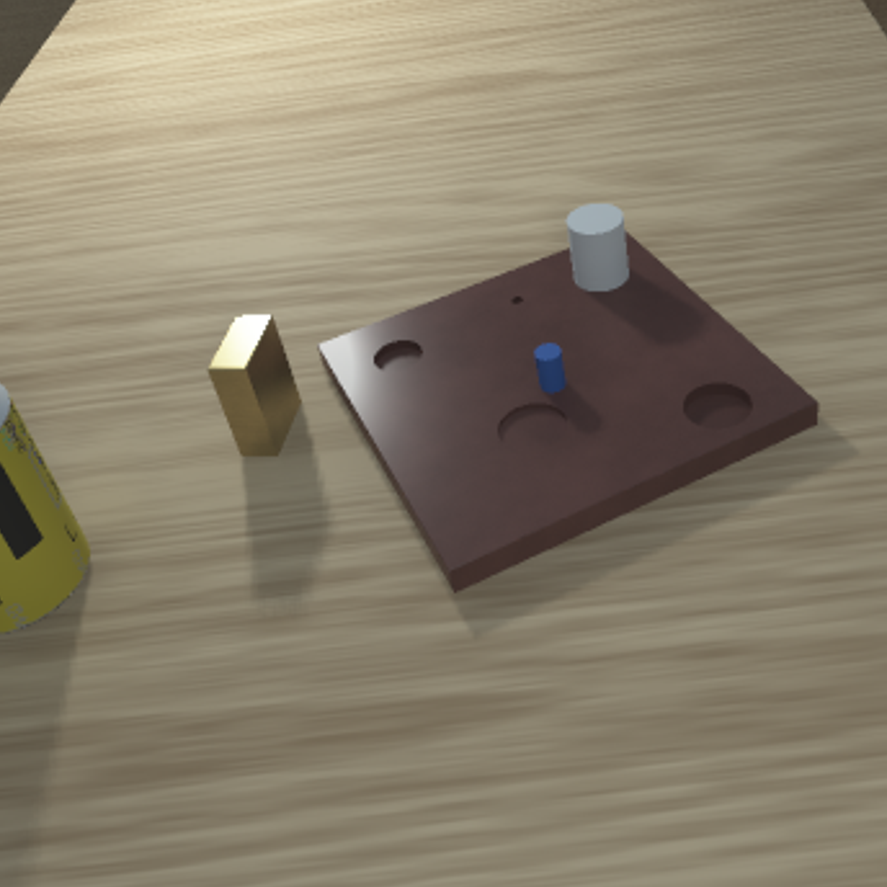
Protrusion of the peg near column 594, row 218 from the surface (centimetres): 4.1 cm
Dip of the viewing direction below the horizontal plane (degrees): 42°
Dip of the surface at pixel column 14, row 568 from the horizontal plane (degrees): 90°
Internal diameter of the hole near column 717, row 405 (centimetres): 3.6 cm
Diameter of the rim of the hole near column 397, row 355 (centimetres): 2.9 cm
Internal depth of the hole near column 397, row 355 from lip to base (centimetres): 0.6 cm
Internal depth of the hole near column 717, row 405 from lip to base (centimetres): 0.8 cm
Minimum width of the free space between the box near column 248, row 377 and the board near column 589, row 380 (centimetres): 2.2 cm
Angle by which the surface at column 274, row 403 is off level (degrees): 90°
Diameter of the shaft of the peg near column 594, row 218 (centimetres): 3.4 cm
